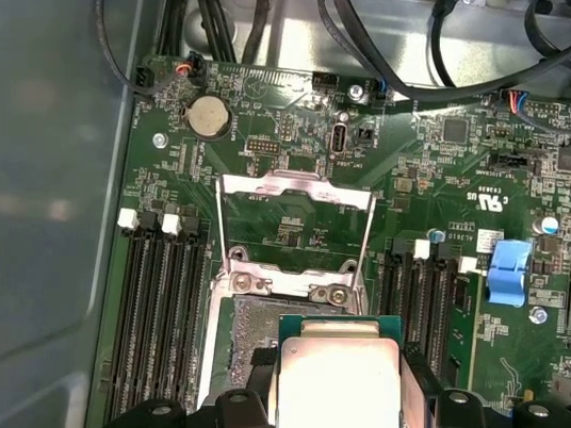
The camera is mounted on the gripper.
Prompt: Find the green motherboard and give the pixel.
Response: <455, 199>

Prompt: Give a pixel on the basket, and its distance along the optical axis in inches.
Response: I can't spot any basket.

